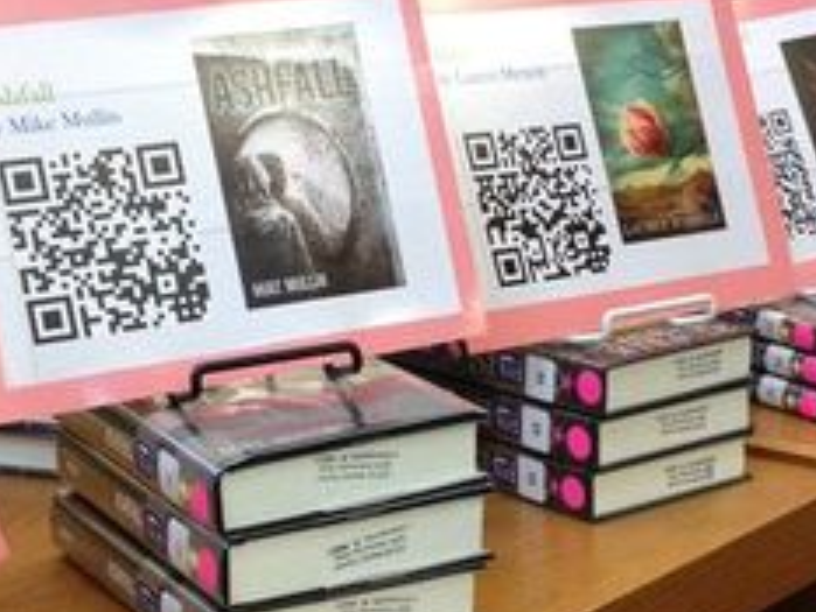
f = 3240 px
how far the spot at (541, 337) from the stack of hardcover book at (281, 515) Answer: roughly 1.1 feet
Find the depth of the stack of hardcover book at (281, 515). Answer: That's 5.2 feet.
Camera distance of the spot at (96, 375)? Answer: Maybe 5.3 feet.
What's the camera depth reading for the framed sign with qr code at (180, 169)? Answer: It's 5.5 feet away.
How far into the scene is the spot at (541, 337), counting from the camera? Answer: Roughly 6.1 feet.
Could you check if the spot at (709, 571) is closer to the camera than 10 feet? Answer: Yes
At what distance from the camera does the spot at (96, 120) appear? Answer: That's 5.4 feet.
